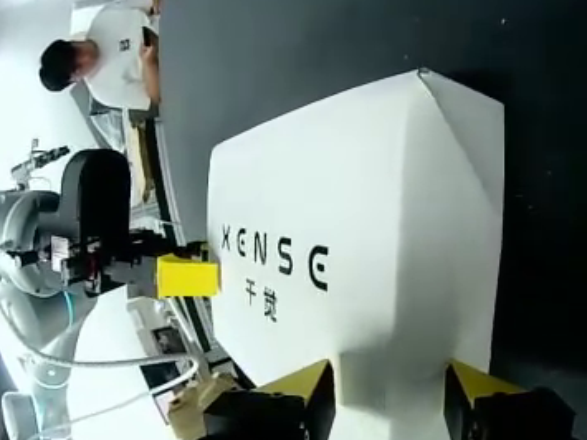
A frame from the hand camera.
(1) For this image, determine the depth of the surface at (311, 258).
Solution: ~4.9 inches
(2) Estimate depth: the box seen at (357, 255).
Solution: ~3.9 inches
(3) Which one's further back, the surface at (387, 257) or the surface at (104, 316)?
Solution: The surface at (104, 316)
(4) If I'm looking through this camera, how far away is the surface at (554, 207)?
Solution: ~3.4 inches
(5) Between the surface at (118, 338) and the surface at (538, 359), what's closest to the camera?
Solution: The surface at (538, 359)
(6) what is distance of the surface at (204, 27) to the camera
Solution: ~14.0 inches
